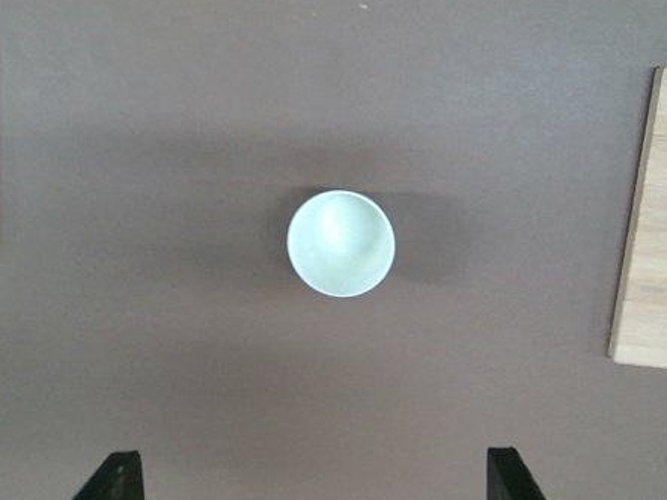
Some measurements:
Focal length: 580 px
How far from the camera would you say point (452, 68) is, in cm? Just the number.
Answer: 45.4
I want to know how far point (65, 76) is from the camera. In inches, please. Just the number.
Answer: 19.5
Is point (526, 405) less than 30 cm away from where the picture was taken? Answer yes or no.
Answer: No
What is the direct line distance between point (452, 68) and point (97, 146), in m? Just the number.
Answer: 0.306
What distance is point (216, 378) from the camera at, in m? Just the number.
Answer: 0.538
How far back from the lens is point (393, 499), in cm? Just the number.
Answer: 54.1
